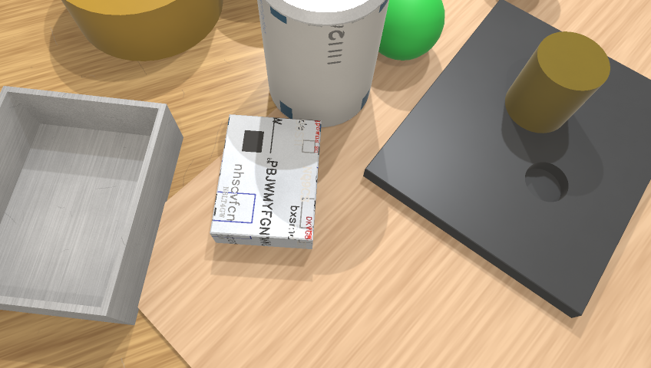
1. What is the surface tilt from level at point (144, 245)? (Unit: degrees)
~90 degrees.
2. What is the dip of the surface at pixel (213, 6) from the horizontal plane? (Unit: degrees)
~90 degrees.
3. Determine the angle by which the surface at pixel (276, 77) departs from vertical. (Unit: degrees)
~0 degrees.
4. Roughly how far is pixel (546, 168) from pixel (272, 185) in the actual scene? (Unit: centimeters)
~19 centimetres.
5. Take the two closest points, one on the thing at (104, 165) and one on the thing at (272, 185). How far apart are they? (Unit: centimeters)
~3 centimetres.
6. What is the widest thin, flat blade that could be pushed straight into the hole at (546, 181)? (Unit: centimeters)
~3 centimetres.
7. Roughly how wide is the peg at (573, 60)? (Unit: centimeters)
~4 centimetres.
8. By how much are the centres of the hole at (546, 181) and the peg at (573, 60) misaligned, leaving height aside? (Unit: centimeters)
~6 centimetres.
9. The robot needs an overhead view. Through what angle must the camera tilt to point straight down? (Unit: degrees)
~23 degrees.
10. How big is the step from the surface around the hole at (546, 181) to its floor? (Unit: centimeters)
~1 centimetre.
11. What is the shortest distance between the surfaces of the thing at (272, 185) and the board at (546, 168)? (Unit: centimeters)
~3 centimetres.
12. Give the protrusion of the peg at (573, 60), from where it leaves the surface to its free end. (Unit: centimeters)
~5 centimetres.
